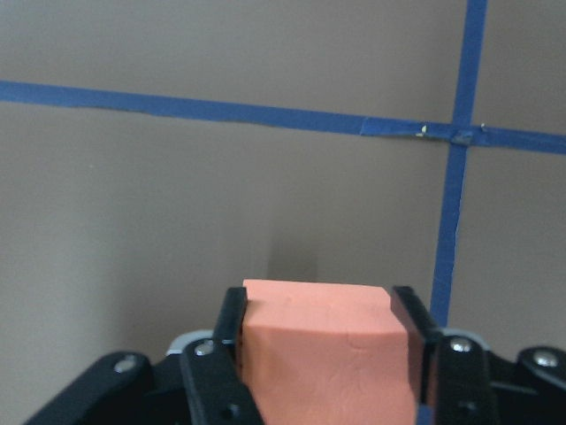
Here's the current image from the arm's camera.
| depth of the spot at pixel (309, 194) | 210 mm |
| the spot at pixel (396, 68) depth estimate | 209 mm |
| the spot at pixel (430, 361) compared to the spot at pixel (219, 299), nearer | the spot at pixel (430, 361) |
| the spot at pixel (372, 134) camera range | 209 mm |
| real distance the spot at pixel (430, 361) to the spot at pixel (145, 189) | 156 mm |
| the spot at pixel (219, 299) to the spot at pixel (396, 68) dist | 148 mm |
